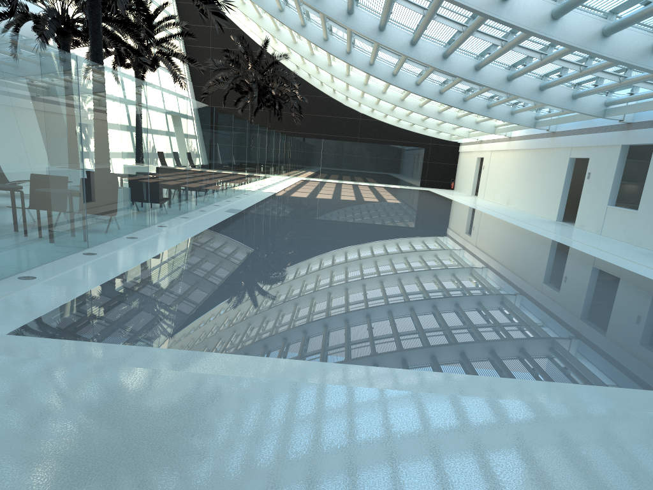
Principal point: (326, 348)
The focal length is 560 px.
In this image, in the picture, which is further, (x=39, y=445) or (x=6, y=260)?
(x=6, y=260)

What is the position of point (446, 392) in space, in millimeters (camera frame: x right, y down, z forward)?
(930, 338, 4322)

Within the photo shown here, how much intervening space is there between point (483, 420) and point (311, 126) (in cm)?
3899

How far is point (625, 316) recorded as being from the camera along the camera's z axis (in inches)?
289

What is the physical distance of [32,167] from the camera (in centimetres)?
678

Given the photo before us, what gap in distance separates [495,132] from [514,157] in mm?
1671

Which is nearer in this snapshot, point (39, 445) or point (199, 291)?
point (39, 445)

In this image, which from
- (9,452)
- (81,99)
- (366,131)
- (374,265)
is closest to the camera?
(9,452)

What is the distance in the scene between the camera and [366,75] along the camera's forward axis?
23922 mm

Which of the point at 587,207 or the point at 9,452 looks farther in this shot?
the point at 587,207

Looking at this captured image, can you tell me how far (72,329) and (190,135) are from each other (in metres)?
9.85

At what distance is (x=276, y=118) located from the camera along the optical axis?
39152 mm

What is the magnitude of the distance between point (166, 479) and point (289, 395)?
128 cm

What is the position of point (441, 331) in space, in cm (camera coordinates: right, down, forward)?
(124, -18, 597)

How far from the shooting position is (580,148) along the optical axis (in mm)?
19185

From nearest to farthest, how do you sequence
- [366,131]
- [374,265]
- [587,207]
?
[374,265], [587,207], [366,131]

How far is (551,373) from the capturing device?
16.4 feet

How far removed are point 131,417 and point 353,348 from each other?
7.58 feet

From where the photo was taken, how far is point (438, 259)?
34.2 ft

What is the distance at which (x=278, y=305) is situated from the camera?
6.45 meters

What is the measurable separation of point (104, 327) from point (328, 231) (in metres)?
8.56

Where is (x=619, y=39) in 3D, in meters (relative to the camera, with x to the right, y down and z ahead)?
(5.18, -5.47, 9.83)

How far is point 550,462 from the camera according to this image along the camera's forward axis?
3361 millimetres
